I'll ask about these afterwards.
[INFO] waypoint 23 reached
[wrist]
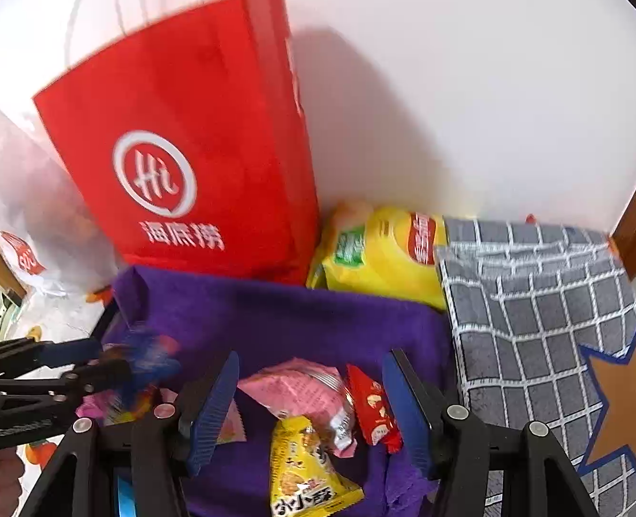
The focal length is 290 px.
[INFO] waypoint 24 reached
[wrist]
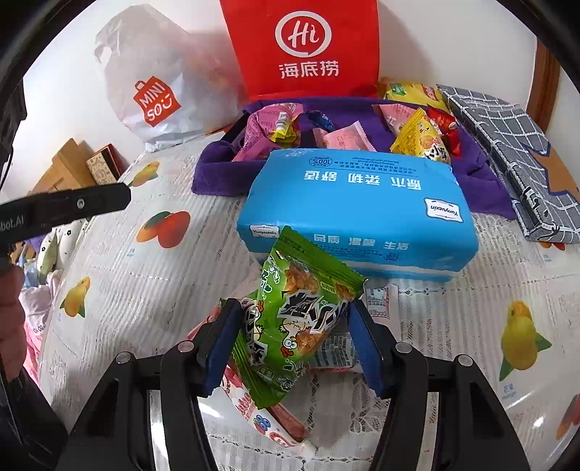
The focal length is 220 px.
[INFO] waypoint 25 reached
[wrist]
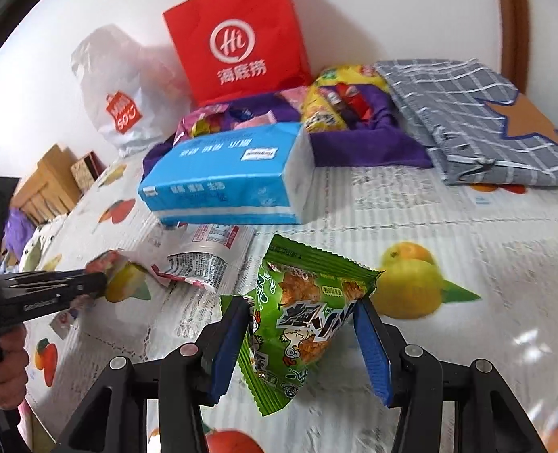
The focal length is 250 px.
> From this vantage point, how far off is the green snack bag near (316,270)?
~10.0 cm
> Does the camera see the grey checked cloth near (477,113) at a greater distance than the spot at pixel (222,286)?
Yep
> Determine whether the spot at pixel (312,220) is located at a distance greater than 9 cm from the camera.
Yep
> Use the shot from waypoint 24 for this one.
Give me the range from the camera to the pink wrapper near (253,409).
~9.5 cm
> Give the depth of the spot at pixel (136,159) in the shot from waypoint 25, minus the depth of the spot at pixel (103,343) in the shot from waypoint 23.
21.6 cm
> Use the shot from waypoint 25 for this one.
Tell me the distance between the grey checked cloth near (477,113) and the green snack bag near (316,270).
~35.1 cm
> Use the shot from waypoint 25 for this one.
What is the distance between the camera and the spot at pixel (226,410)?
~11.2 cm
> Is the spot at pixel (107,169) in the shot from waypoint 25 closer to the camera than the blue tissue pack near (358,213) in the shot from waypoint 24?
Nope
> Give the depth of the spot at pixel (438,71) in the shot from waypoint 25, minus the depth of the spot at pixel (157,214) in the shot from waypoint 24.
7.3 cm
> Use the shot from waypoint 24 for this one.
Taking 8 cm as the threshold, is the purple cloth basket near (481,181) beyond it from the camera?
Yep
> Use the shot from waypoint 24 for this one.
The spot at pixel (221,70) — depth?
~30.1 cm
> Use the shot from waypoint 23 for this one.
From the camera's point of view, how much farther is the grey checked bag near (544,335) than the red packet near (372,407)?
~4.4 cm
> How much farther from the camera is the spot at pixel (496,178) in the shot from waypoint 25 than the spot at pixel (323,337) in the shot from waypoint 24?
6.8 cm
